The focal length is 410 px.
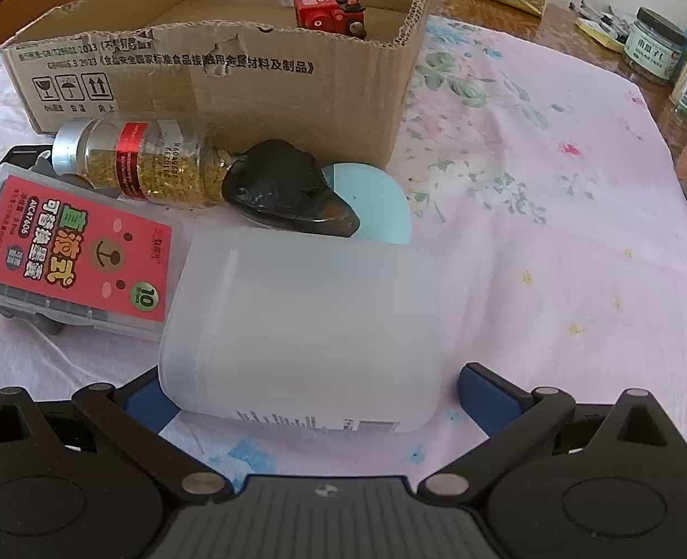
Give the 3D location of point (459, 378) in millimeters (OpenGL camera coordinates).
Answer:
(41, -35, -141)

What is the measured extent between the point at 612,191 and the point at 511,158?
0.242ft

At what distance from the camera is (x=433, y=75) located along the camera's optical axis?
272 mm

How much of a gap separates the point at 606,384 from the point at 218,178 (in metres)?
0.198

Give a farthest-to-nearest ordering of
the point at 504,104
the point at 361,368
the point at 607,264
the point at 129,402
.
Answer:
the point at 504,104
the point at 607,264
the point at 361,368
the point at 129,402

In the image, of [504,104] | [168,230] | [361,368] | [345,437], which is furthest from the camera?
[504,104]

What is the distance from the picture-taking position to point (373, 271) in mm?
130

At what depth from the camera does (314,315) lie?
0.116 metres

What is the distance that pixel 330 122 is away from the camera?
17.6cm

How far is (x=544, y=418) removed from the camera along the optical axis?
3.03 inches

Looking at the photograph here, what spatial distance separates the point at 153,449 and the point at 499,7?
0.544m

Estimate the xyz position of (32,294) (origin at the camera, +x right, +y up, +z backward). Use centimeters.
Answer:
(-10.6, -0.6, -11.2)

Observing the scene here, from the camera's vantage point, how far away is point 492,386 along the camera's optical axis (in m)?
0.111

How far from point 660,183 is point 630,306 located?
0.133 meters

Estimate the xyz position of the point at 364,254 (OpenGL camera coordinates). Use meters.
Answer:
(0.007, 0.008, -0.133)

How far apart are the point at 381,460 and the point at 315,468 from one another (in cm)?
2.3

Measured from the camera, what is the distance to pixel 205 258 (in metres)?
0.127

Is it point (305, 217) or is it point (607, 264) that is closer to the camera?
point (305, 217)

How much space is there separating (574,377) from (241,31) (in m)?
0.200

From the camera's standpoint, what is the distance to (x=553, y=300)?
0.566 feet

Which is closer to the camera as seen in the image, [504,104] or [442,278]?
[442,278]

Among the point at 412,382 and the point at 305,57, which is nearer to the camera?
the point at 412,382

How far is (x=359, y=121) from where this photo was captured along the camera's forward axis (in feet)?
0.568
